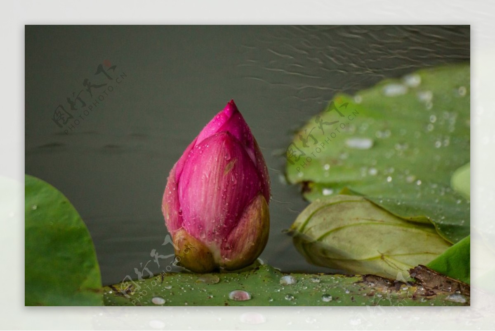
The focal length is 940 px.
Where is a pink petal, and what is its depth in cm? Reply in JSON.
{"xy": [217, 186], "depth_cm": 54.0}
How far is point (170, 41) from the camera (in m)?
0.564
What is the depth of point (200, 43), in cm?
56.3
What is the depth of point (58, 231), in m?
0.563
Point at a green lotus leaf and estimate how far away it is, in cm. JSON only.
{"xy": [274, 289], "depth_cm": 55.8}
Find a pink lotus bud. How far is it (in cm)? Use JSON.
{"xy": [218, 196], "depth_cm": 54.0}
